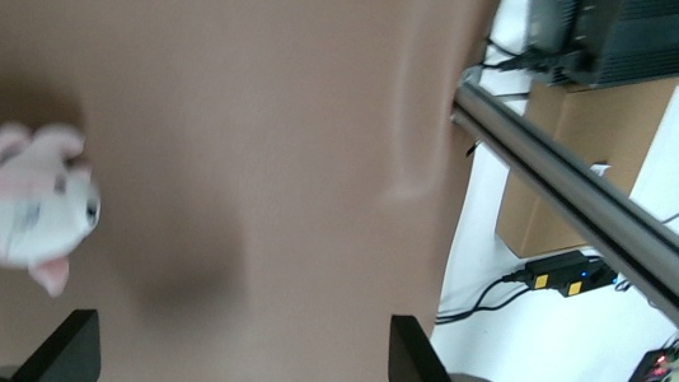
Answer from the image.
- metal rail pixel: [552, 191]
